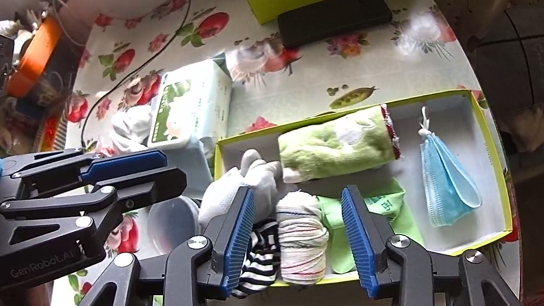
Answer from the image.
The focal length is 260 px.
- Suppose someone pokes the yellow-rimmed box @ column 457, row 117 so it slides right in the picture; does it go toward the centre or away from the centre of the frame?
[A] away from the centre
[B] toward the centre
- A
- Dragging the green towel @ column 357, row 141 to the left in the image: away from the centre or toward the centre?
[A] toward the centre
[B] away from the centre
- A
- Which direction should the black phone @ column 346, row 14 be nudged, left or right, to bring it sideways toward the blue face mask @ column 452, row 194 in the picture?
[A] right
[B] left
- A
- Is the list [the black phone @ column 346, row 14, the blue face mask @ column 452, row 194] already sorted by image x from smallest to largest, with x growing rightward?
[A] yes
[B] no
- A
